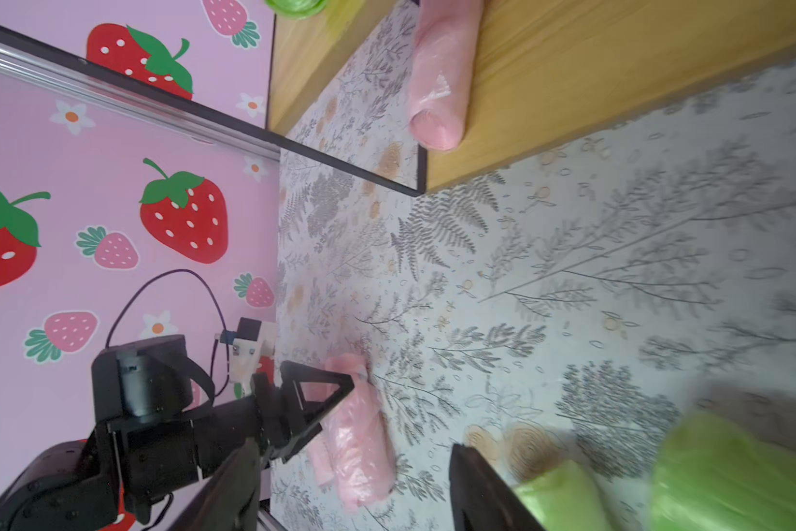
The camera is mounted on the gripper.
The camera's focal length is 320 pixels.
**Question:** Thinking about the green roll at <735, 502>, would the pink roll at <448, 63> need to go farther away from the camera or closer to the camera to end up in the same spot?
**Answer:** Closer

**Question:** If the green roll at <735, 502> stays put, which way does the pink roll at <448, 63> go to reach it, right or left?
**Answer:** Right

**Question:** From the green roll at <735, 502>, which vertical direction in the image leads to the pink roll at <448, 63>? Say up or down.
**Answer:** Up

